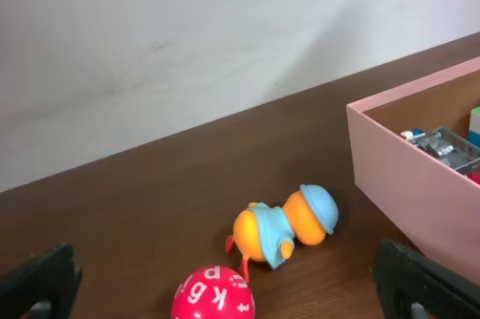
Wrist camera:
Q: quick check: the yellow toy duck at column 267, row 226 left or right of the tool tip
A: Right.
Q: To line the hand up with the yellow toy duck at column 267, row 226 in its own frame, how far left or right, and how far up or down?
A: 3.6 cm right, then 11.9 cm down.
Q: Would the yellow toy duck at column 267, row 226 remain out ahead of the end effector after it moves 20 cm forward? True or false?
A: False.
